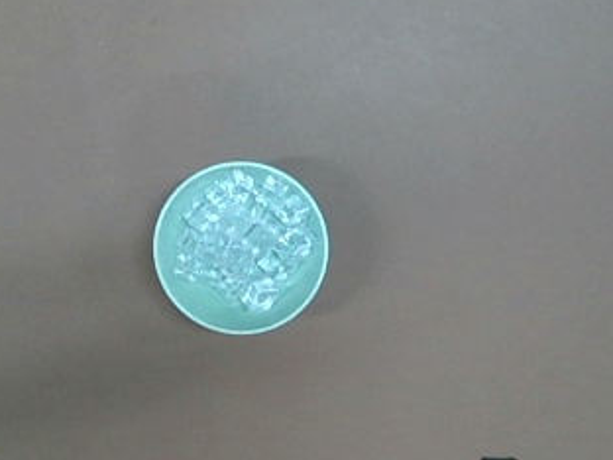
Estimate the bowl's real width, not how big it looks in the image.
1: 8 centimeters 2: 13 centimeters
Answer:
2: 13 centimeters
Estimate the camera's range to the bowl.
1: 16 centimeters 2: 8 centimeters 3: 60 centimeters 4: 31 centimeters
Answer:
3: 60 centimeters
